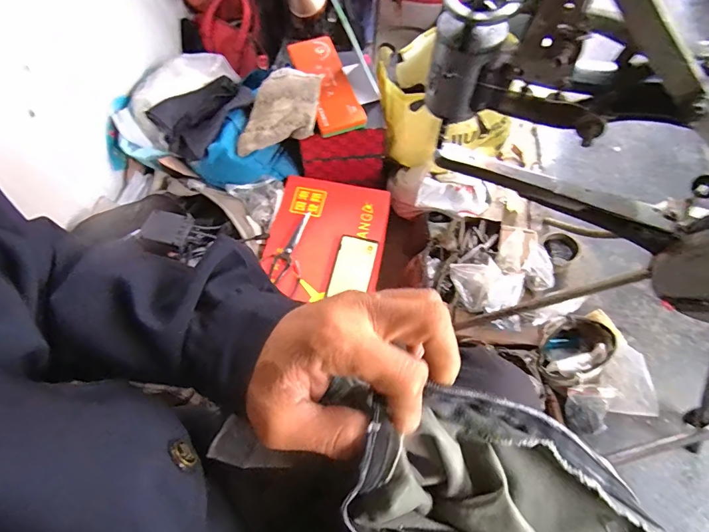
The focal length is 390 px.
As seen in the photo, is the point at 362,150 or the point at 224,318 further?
the point at 362,150

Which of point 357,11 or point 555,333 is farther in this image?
point 357,11

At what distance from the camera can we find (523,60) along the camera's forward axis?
318 mm

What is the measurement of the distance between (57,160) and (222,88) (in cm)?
31.3

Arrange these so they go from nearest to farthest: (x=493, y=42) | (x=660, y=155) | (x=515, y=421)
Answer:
(x=515, y=421) → (x=493, y=42) → (x=660, y=155)

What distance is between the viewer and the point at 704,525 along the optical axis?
2.131 ft

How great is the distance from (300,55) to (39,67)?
41.9cm

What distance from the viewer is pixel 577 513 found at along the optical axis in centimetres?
22.2

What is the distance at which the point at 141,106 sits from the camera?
734mm

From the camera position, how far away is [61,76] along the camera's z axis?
66.1 centimetres

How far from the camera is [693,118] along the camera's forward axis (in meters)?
0.283

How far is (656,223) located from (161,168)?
2.640 feet

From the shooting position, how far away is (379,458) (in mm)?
189

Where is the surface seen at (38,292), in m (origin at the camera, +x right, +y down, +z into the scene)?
(-0.195, 0.016, 0.244)

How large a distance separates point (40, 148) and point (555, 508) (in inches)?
32.01

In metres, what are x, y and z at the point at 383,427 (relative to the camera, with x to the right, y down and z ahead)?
(0.014, 0.080, 0.194)

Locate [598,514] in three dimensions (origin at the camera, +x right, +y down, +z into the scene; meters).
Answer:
(0.136, 0.138, 0.220)

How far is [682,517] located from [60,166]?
47.48 inches

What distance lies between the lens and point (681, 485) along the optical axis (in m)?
0.676

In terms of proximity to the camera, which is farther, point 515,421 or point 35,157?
point 35,157

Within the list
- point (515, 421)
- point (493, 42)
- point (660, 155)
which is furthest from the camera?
point (660, 155)

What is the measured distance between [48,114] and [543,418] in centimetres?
79.7

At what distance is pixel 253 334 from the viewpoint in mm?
225
